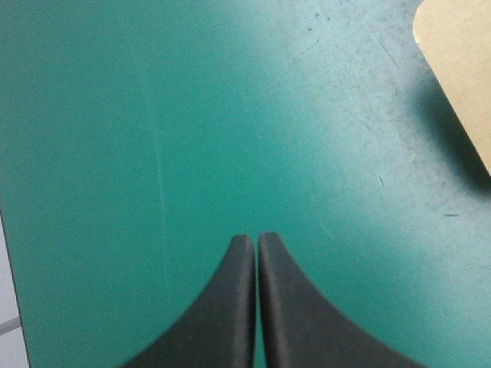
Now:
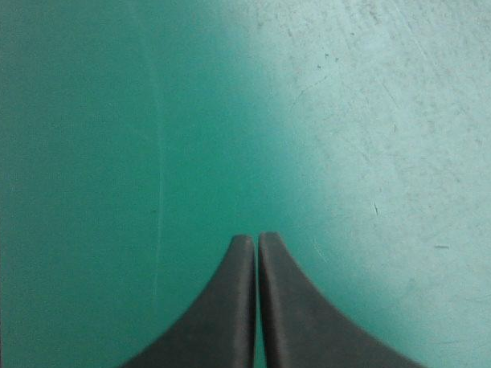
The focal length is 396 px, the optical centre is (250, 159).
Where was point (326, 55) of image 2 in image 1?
[317, 14]
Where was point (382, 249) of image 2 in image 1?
[390, 222]
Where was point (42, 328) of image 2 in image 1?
[64, 322]
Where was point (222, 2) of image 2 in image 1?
out of view
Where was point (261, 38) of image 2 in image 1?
[245, 3]
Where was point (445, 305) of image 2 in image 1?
[458, 274]
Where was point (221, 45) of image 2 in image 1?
[203, 15]
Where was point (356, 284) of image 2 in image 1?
[365, 260]
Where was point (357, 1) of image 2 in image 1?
out of view
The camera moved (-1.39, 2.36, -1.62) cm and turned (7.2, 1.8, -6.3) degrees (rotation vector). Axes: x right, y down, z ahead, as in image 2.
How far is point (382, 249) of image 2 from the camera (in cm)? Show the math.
Match in image 1: (390, 222)
Lens distortion: small
Corrected for the turn = (390, 222) rotated by (-7.2, -1.8, 6.3) degrees = (370, 288)
Parallax in y = 288 − 249 = 39 px
Pixels from centre = 288 − 159 = 129 px
Depth = (focal length × move down − pixels from centre × move ahead) ÷ parallax = (396 × 2.36 − 129 × (-1.62)) ÷ 39 = (934.56 − (-208.98)) ÷ 39 = 1143.54 ÷ 39 = 29.3 cm
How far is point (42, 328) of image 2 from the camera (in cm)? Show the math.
Match in image 1: (64, 322)
Lens distortion: small
Corrected for the turn = (64, 322) rotated by (-7.2, -1.8, 6.3) degrees = (16, 363)
Parallax in y = 363 − 328 = 35 px
Pixels from centre = 363 − 159 = 204 px
Depth = (focal length × move down − pixels from centre × move ahead) ÷ parallax = (396 × 2.36 − 204 × (-1.62)) ÷ 35 = (934.56 − (-330.48)) ÷ 35 = 1265.04 ÷ 35 = 36.1 cm
